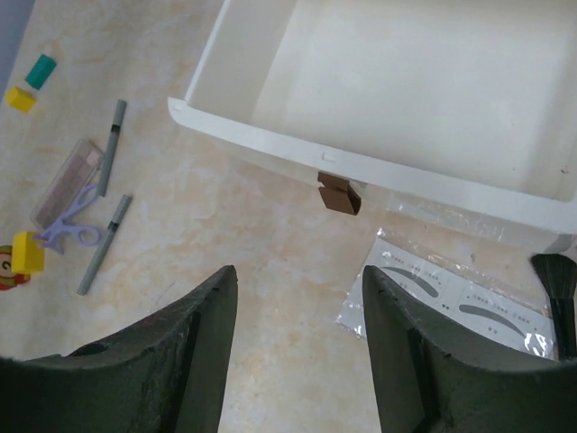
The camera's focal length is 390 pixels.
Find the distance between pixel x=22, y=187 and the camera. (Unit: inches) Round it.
It's 23 in away.

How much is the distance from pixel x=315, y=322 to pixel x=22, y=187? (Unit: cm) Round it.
That's roughly 49 cm.

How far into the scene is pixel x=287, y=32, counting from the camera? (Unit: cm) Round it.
Roughly 32 cm.

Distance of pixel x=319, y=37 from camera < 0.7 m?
Yes.

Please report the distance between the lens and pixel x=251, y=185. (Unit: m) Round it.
Depth: 0.41 m.

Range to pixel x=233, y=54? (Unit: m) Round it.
Somewhere near 0.29 m.

